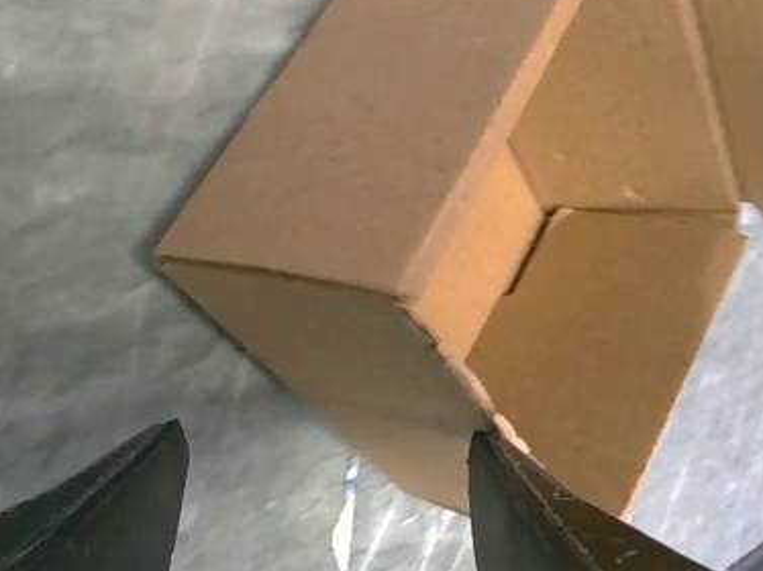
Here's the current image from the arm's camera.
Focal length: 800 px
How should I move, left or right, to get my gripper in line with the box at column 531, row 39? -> right
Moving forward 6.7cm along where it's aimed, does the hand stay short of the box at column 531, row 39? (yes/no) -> no
